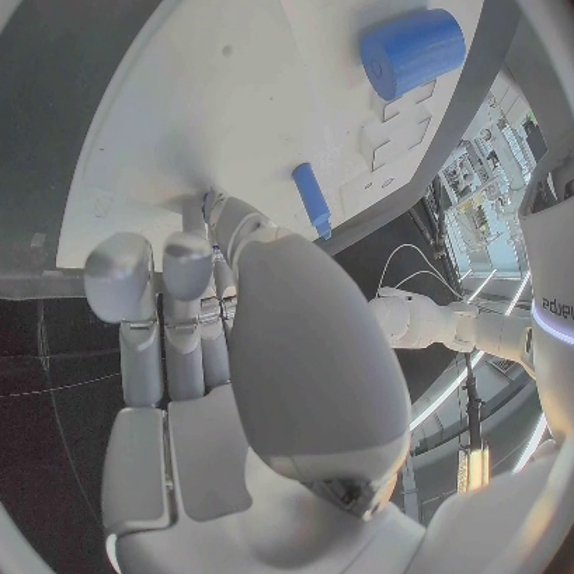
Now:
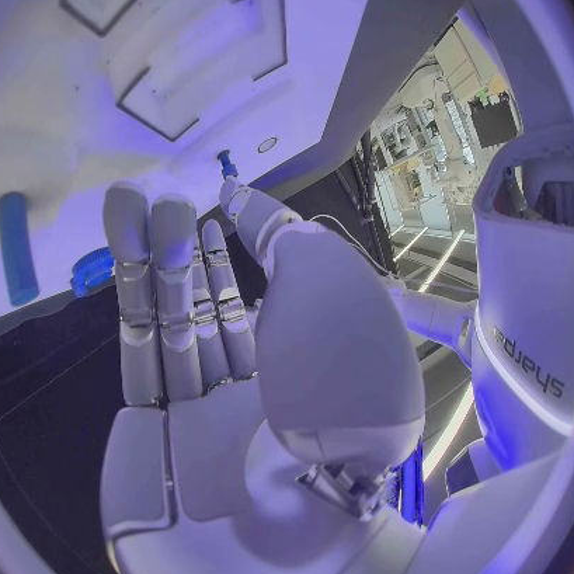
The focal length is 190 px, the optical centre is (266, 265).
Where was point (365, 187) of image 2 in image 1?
[437, 223]
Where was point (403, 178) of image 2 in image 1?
[469, 217]
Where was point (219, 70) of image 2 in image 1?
[399, 142]
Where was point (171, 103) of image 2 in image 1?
[381, 152]
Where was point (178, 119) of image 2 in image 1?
[378, 160]
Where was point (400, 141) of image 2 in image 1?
[463, 177]
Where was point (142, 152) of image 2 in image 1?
[339, 173]
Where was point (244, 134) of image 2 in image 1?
[379, 173]
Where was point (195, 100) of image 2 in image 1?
[387, 153]
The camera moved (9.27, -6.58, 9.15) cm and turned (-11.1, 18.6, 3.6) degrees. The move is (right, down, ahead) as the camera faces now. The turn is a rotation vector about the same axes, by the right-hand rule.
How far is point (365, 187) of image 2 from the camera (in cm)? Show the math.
Match in image 1: (437, 223)
Lens distortion: too large to triangulate
Estimated depth ≈ 63.8 cm
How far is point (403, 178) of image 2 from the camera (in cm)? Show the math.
Match in image 1: (469, 217)
Lens distortion: too large to triangulate
Estimated depth ≈ 256.4 cm
